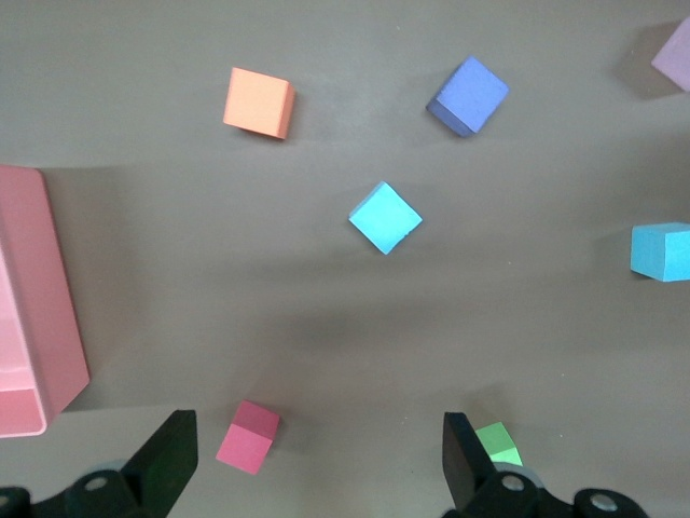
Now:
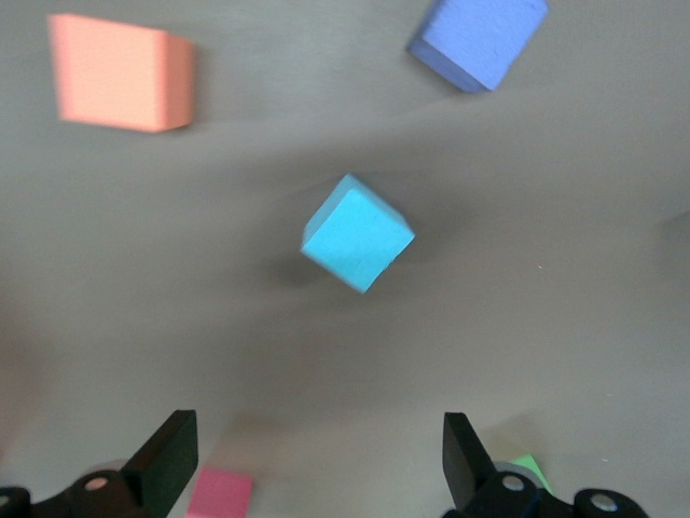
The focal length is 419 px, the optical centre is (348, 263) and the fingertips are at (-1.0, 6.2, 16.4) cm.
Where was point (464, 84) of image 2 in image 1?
[460, 130]
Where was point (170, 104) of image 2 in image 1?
[282, 123]
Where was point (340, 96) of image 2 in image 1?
[382, 132]
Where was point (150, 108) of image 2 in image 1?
[272, 123]
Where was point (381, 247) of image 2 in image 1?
[400, 224]
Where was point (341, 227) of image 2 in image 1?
[376, 206]
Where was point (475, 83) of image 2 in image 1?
[468, 130]
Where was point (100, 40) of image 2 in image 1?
[253, 82]
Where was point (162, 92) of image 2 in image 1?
[281, 114]
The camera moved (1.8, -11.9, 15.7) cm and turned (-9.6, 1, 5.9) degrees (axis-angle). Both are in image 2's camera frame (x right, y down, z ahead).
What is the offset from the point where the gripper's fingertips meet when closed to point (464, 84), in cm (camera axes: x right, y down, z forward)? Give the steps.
In image 1: (460, 130)
Lens distortion: small
Corrected for the turn = (460, 130) rotated by (9.6, -1, -5.9) degrees = (441, 37)
Shift in y = 37 − 84 = -47 px
Pixels from centre = 37 − 263 = -226 px
Depth = (focal length × move down − pixels from centre × move ahead) / shift = (419 × (-11.9) − (-226) × 15.7) / (-47) = (-4986.1 − (-3548.2)) / (-47) = -1437.9 / (-47) = 30.6 cm
Right of the camera = (x − centre x) × depth / focal length = (464 − 348) × 30.6 / 419 = 8.5 cm
Down from the camera = (y − centre y) × depth / focal length = (84 − 263) × 30.6 / 419 = -13.1 cm
Offset = (right, down, depth) − fingertips = (8.5, -13.1, 30.6) − (-1.0, 6.2, 16.4) = (9.5, -19.3, 14.2) cm
If I closed now, would that point be between the fingertips? no
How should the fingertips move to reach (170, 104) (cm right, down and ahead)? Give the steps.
In image 1: (282, 123)
Lens distortion: small
Corrected for the turn = (282, 123) rotated by (9.6, -1, -5.9) degrees = (250, 48)
Shift in x = 250 − 170 = 80 px
Pixels from centre = 250 − 348 = -98 px
Depth = (focal length × move right − pixels from centre × move ahead) / shift = (419 × 1.8 − (-98) × 15.7) / 80 = (754.2 − (-1538.6)) / 80 = 2292.8 / 80 = 28.7 cm
Right of the camera ≈ -12.2 cm
Down from the camera ≈ -11.0 cm
Offset = (right, down, depth) − fingertips = (-12.2, -11.0, 28.7) − (-1.0, 6.2, 16.4) = (-11.2, -17.2, 12.3) cm
If I closed now, would that point be between the fingertips? no
